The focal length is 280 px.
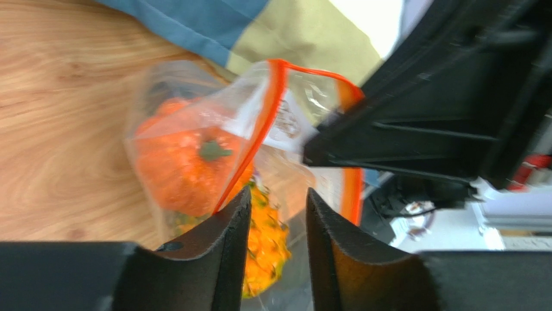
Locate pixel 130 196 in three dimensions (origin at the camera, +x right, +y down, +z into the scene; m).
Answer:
(-0.165, 0.042, 0.308)

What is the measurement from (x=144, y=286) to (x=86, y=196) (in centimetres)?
30.4

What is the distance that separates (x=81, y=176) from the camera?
285 millimetres

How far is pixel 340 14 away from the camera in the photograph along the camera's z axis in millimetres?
335

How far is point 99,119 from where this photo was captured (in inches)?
11.89

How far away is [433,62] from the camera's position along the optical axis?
10.5cm

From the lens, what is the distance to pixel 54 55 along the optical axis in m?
0.29

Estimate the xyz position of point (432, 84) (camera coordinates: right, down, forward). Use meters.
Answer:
(0.060, -0.029, 0.110)

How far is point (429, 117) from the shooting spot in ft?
0.40

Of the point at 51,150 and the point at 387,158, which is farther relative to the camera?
the point at 51,150

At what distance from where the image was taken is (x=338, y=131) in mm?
125

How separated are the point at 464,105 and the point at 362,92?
0.04m

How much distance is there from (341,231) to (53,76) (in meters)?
0.34

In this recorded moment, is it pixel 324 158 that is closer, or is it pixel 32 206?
pixel 324 158

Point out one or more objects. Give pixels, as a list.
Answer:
- orange pineapple (266, 246)

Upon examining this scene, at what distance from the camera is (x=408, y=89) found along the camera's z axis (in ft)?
0.36

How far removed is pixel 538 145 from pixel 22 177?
37.4 centimetres

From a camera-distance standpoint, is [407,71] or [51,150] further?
[51,150]
